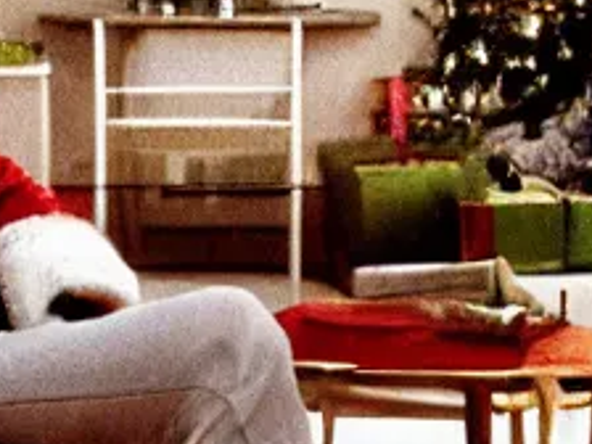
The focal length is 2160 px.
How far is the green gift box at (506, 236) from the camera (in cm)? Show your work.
Edge pixels: (459, 232), (566, 232)
True size: about 27.3 cm
Size in pixels = 566 - 459 = 107 px
Depth = focal length * true size / size in pixels = 2160 * 27.3 / 107 = 551.1 cm
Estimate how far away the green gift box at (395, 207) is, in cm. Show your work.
Edge pixels: (344, 222), (458, 222)
True size: about 32.3 cm
Size in pixels = 458 - 344 = 114 px
Depth = focal length * true size / size in pixels = 2160 * 32.3 / 114 = 612.0 cm
